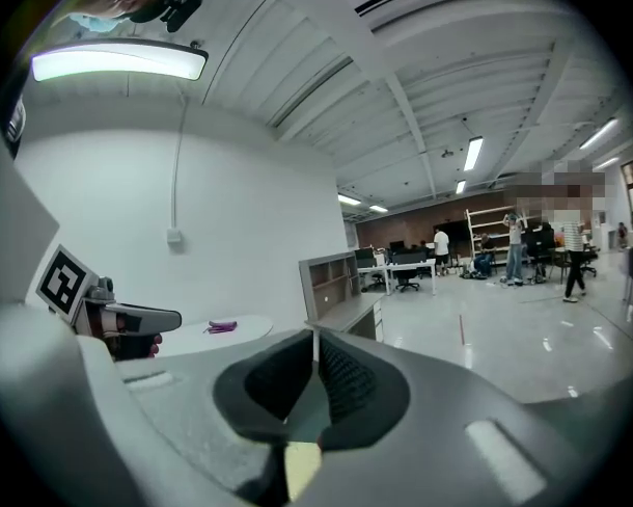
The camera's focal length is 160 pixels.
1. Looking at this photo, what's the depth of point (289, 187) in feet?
5.1
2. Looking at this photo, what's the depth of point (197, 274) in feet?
2.9
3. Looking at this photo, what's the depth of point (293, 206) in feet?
5.2
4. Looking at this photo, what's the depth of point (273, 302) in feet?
4.2
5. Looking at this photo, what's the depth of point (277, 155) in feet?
4.9
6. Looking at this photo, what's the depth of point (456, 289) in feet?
9.7
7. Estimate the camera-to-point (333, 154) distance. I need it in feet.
7.3
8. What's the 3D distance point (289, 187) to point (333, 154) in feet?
4.0
